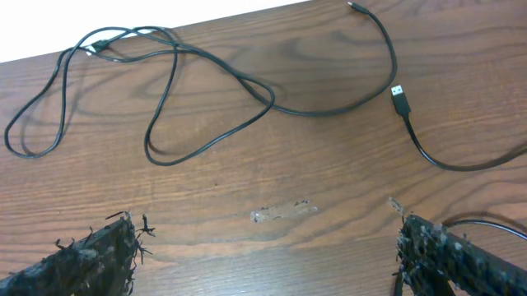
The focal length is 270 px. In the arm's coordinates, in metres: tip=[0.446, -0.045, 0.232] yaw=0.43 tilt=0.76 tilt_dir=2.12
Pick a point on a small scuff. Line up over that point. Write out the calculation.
Small scuff: pixel (290, 210)
Going straight down, the gripper lands at: (284, 238)
Offset right in the picture ≈ 0.008 m
Offset up in the picture ≈ 0.034 m
Picture right, in the arm's axes = (cos(yaw), sin(yaw)) = (cos(0.43), sin(0.43)) = (0.909, 0.417)
Picture up, in the arm's axes = (-sin(yaw), cos(yaw)) = (-0.417, 0.909)
Move = offset right · picture right + offset up · picture up = 0.008 · (0.909, 0.417) + 0.034 · (-0.417, 0.909) = (-0.007, 0.034) m
New position = tip + move = (0.446, -0.045) + (-0.007, 0.034) = (0.439, -0.011) m
Distance to move = √((-0.007)² + 0.034²) = 0.035 m
Lined up already (within 0.02 m)? 0.035 ≥ 0.02, so no
